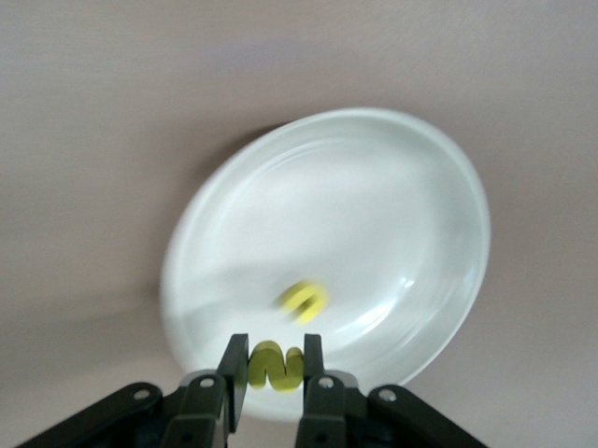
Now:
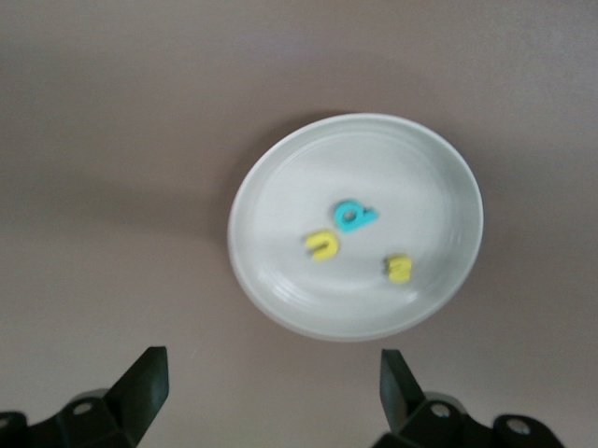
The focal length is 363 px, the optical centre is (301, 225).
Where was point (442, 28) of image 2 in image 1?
out of view
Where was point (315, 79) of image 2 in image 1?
[212, 102]
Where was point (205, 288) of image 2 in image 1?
hidden
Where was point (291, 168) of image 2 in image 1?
[225, 228]
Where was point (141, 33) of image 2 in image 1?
out of view
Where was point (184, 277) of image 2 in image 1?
hidden
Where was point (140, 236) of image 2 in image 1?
[47, 396]
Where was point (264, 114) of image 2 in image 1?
[160, 170]
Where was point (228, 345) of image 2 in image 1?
out of view
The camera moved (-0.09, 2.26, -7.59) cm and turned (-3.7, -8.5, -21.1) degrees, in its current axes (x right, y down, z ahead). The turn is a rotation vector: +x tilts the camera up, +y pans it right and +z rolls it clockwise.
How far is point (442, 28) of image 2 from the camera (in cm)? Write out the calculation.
Match in image 1: out of view, so can't triangulate
Depth ≈ 24.3 cm
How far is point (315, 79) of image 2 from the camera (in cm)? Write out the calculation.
Match in image 1: (212, 102)
Lens distortion: small
Without the rotation = (212, 102) rotated by (3.7, 8.5, 21.1) degrees = (319, 63)
Disparity in y = 63 − 79 = -16 px
Pixels from centre = 63 − 225 = -162 px
Depth = (focal length × move down − pixels from centre × move ahead) ÷ disparity = (363 × 2.26 − (-162) × (-7.59)) ÷ (-16) = (820.38 − 1229.58) ÷ (-16) = -409.2 ÷ (-16) = 25.6 cm
